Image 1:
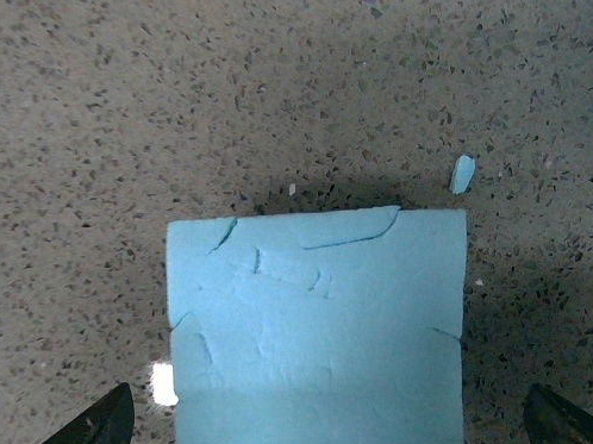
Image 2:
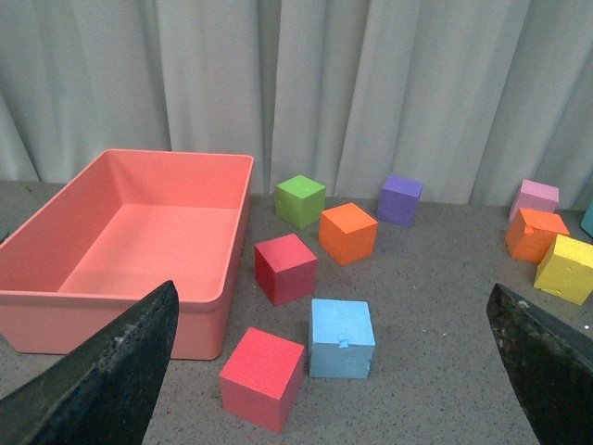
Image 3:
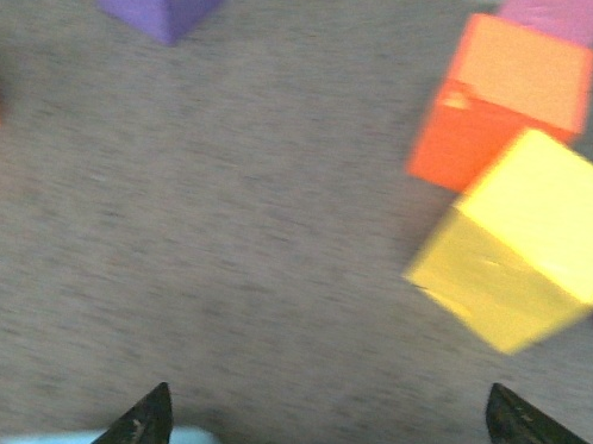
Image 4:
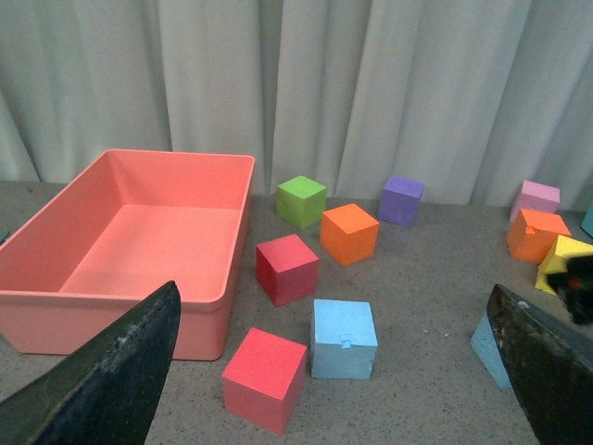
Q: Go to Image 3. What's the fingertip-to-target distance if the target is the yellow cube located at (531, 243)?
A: 9.9 centimeters
